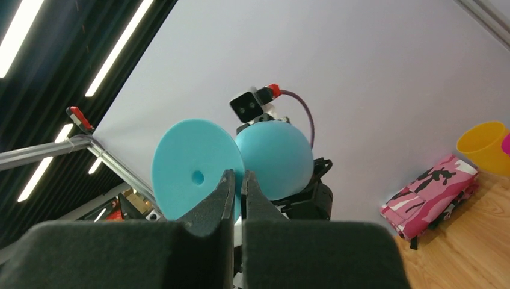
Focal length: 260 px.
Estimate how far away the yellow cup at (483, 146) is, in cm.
50.9
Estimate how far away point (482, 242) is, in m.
0.527
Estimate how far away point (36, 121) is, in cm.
225.1
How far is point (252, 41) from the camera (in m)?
0.747
